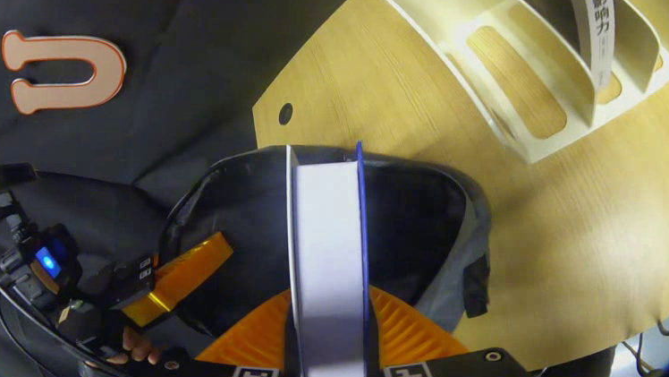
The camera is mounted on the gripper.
What distance separates the book at x=326, y=276 from the camera? Use cm. Answer in JSON.
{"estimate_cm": 12.4}
Measure the bookshelf at x=516, y=70 to the book at x=326, y=276, straight line. Use cm. Answer in JSON.
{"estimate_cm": 32.6}
Which is further into the scene, point x=271, y=55 or the bookshelf at x=516, y=70? Answer in JSON.
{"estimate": "point x=271, y=55"}
